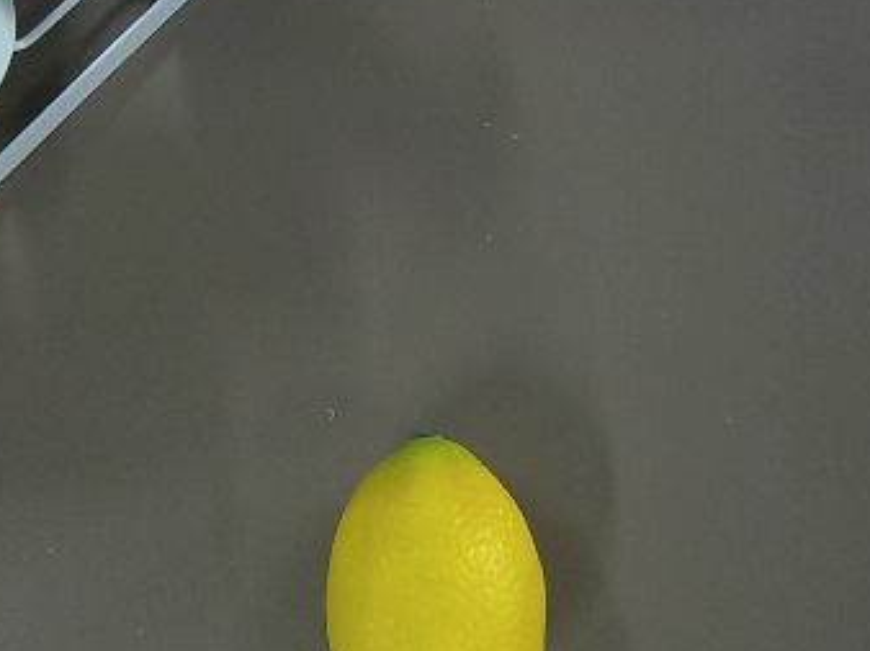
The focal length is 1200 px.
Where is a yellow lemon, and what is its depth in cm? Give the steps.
Position in the image: (438, 600)
Edge pixels: (325, 602), (546, 602)
Size in the image = 546 - 325 = 221 px
True size ≈ 6.4 cm
Depth = focal length * true size / size in the image = 1200 * 6.4 / 221 = 34.8 cm
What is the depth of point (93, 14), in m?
0.422
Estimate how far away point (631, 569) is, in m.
0.381
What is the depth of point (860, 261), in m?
0.391
